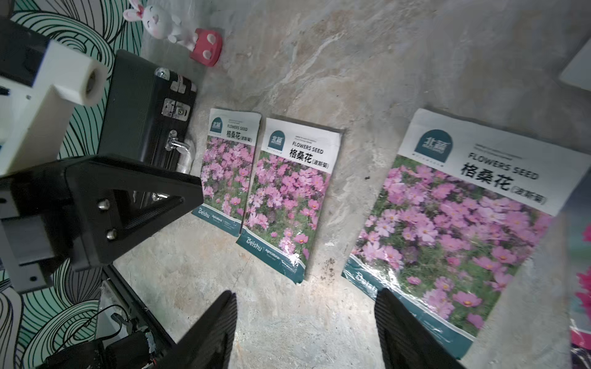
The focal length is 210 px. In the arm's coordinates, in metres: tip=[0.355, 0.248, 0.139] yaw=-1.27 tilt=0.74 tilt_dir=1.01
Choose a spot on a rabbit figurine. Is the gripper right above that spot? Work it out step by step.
Rabbit figurine: at (159, 22)
Going straight down, the gripper lands at: (368, 246)
Gap right in the picture ≈ -0.281 m
Gap up in the picture ≈ 0.284 m
Picture right, in the arm's axes = (cos(yaw), sin(yaw)) = (cos(-1.27), sin(-1.27)) = (0.296, -0.955)
Picture up, in the arm's axes = (-sin(yaw), cos(yaw)) = (0.955, 0.296)
Move = gap right * picture right + gap up * picture up = -0.281 * (0.296, -0.955) + 0.284 * (0.955, 0.296) = (0.188, 0.352) m
New position = tip + move = (0.355, 0.248) + (0.188, 0.352) = (0.543, 0.600) m
Length of the move = sqrt(0.188^2 + 0.352^2) = 0.399 m
Lined up (within 0.02 m)? 0.399 >= 0.02, so no
